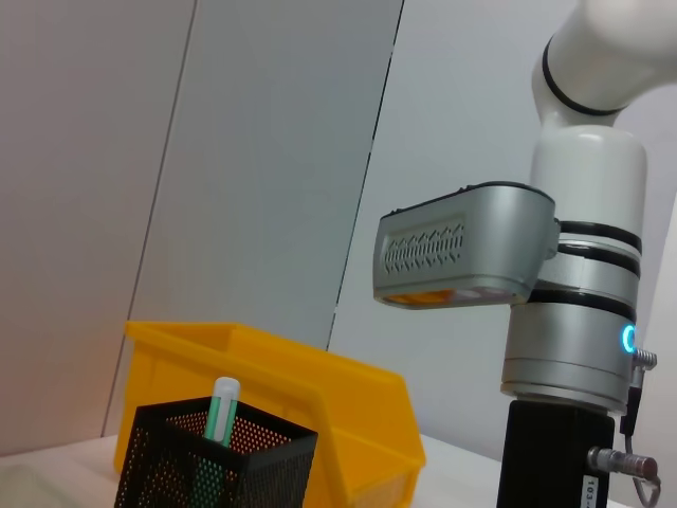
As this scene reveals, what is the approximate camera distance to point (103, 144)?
1.730ft

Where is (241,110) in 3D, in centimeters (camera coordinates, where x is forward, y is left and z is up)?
(67.4, 9.4, 15.3)

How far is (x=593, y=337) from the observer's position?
341 millimetres

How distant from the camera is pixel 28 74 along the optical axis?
1.508ft

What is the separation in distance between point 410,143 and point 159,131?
0.46 m

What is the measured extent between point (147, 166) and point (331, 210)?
0.36 metres

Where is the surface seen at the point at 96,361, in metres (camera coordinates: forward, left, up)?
(0.565, 0.204, -0.091)

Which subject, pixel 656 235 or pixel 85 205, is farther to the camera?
pixel 656 235

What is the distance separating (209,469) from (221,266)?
1.315ft

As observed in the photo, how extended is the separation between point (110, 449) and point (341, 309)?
458 millimetres

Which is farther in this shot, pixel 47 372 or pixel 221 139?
pixel 221 139

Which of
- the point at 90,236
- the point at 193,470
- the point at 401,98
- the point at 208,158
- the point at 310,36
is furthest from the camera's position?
the point at 401,98

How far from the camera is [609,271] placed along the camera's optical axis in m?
0.35

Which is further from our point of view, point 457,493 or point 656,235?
point 656,235

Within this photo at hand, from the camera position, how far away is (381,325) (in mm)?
938

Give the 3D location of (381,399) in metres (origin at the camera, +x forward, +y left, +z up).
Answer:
(0.541, -0.042, -0.120)

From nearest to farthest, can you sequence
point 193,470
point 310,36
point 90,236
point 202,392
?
point 193,470
point 202,392
point 90,236
point 310,36

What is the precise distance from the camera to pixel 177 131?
0.60m

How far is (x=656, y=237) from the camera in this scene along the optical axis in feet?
2.65

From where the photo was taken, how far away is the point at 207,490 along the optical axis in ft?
1.00

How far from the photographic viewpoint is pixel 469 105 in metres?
0.92

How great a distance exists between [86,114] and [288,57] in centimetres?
28.8

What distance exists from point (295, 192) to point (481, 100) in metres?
0.31
